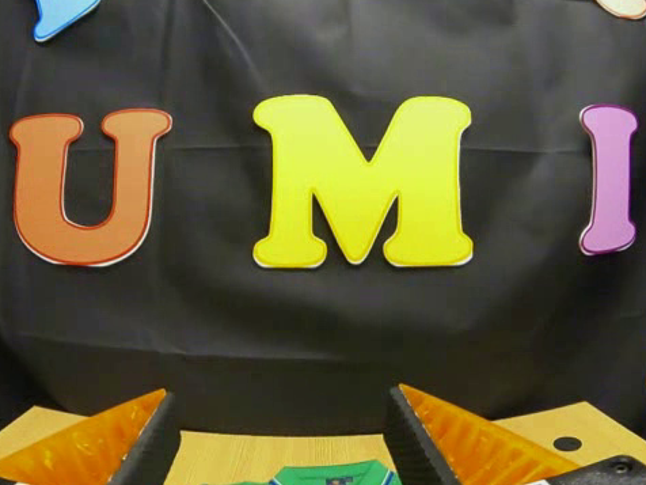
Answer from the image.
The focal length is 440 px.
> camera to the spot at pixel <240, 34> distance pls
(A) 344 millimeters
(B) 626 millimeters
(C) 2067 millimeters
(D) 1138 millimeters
(B)
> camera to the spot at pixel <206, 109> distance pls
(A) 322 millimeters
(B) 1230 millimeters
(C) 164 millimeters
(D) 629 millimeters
(D)
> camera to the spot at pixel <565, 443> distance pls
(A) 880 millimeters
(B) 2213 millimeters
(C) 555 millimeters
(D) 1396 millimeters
(C)
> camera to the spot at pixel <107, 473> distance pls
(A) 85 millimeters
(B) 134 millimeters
(A)
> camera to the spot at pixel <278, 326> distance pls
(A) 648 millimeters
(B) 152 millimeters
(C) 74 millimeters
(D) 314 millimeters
(A)
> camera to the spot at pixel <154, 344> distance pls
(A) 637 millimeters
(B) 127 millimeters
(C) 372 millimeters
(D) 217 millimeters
(A)
